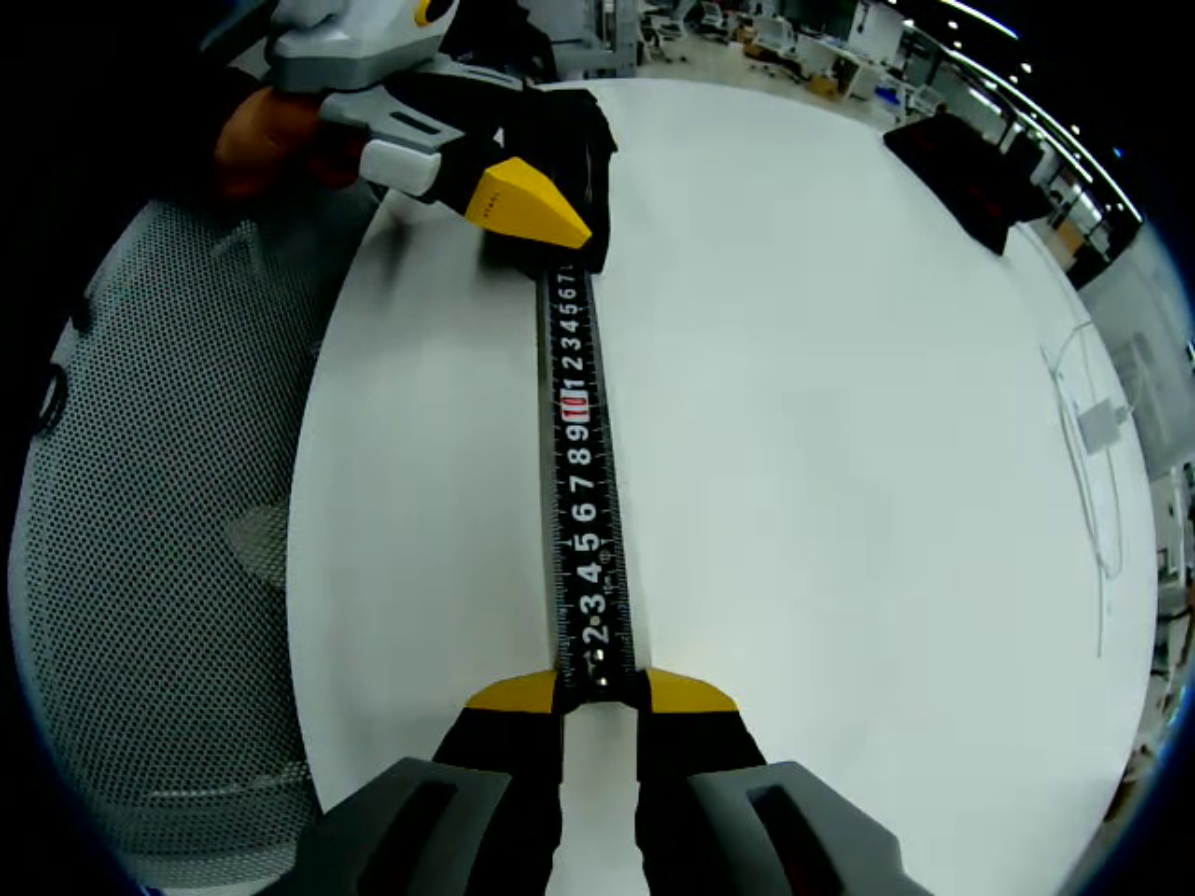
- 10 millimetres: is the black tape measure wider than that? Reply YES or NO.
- YES
